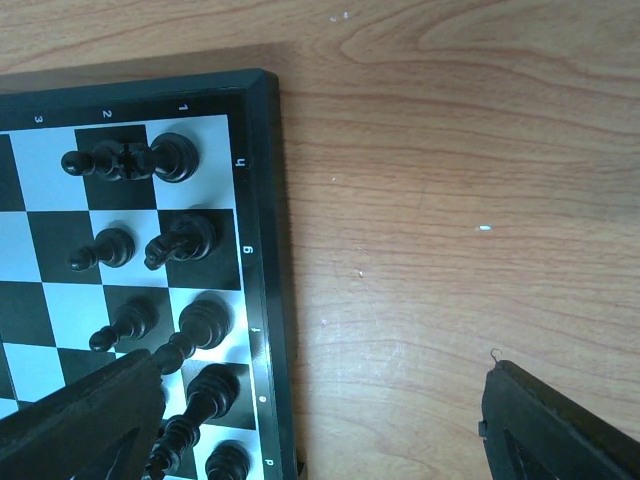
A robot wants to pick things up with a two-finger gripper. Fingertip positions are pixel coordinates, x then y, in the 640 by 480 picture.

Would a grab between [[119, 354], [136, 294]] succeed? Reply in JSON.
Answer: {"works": true}

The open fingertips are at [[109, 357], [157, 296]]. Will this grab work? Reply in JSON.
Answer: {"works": true}

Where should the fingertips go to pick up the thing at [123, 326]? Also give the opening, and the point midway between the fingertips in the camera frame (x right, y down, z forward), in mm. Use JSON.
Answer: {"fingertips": [[115, 350], [139, 297]], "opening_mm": 29, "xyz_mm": [-78, 35, 157]}

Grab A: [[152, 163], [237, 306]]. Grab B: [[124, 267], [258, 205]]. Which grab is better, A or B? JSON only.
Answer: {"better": "B", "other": "blocked"}

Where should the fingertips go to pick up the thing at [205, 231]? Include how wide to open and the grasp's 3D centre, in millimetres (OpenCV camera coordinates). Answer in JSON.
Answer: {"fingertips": [[145, 241], [234, 234]], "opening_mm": 36, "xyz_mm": [-47, -1, 140]}

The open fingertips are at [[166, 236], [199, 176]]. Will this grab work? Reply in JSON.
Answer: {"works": false, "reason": "finger_hits_object"}

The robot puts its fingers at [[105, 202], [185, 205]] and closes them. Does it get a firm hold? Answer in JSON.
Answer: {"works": false, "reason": "slips"}

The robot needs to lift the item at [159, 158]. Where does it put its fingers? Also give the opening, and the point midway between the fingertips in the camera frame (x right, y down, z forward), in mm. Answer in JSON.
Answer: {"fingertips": [[148, 120], [185, 194]], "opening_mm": 28, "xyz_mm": [-53, -28, 135]}

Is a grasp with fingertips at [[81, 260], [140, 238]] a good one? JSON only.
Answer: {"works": true}

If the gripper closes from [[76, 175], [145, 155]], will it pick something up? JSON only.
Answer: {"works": false, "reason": "misses"}

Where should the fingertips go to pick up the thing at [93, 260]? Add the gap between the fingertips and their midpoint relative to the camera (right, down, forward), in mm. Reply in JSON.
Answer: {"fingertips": [[74, 199], [146, 293]], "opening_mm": 45, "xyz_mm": [-81, 3, 150]}

